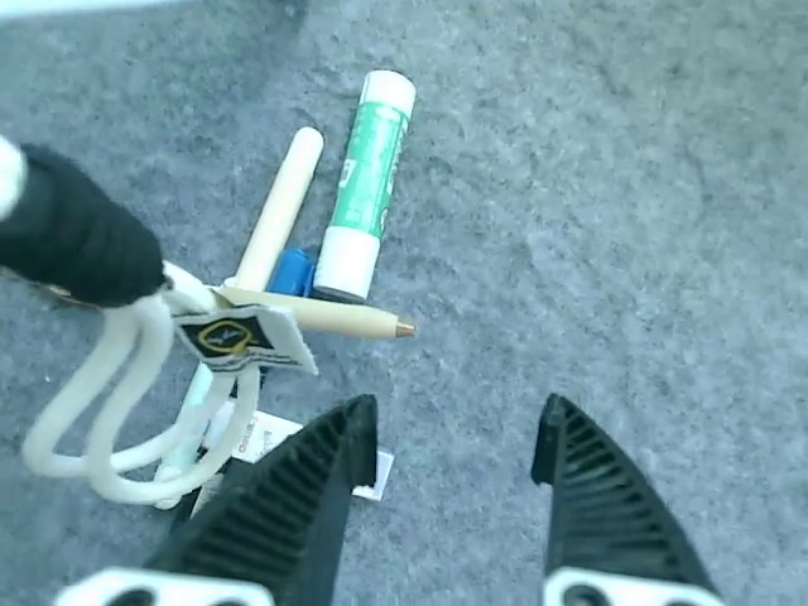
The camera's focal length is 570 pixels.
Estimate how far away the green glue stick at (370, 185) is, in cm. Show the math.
Real size ~ 1.9 cm
Endpoints: (340, 178), (391, 191)
Size in pixels = sqrt((391 - 340)**2 + (191 - 178)**2) = 53 px
Distance = focal length * real size / size in pixels = 570 * 1.9 / 53 = 20.4 cm
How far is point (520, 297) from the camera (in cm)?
21.4
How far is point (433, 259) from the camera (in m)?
0.22
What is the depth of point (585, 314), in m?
0.21
